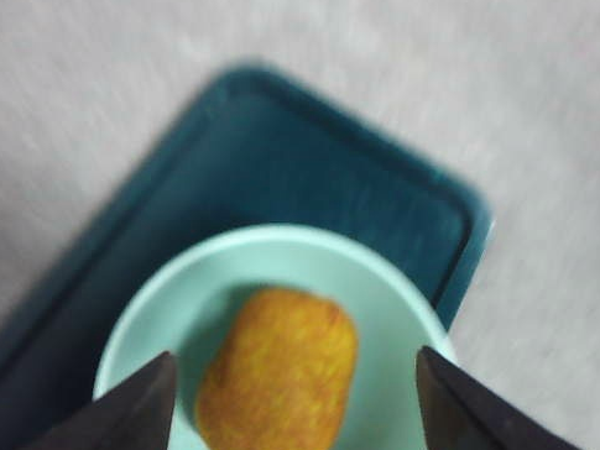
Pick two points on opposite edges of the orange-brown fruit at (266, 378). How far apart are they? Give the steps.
Real span ≈ 5.1 cm
Edges: (215, 358), (344, 409)
Apparent span = √((344 − 215)² + (409 − 358)²) = 139 px
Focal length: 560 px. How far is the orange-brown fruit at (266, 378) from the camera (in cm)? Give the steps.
Distance from the camera = focal length × real span / apparent span = 560 × 5.1 / 139 = 20.5 cm
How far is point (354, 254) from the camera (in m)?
0.21
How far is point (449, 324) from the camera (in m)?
0.26
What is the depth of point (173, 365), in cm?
11.9
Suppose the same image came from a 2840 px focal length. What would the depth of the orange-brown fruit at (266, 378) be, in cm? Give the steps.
Distance from the camera = focal length × real span / apparent span = 2840 × 5.1 / 139 = 104.2 cm
